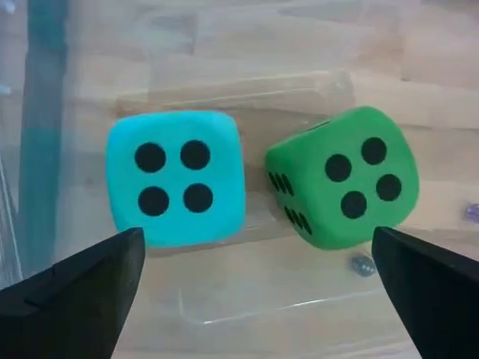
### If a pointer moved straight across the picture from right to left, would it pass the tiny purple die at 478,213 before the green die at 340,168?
Yes

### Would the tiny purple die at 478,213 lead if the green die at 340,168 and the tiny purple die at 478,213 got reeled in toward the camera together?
No

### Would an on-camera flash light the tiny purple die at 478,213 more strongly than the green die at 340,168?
No

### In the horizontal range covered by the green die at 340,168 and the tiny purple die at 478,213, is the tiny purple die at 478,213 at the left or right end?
Right

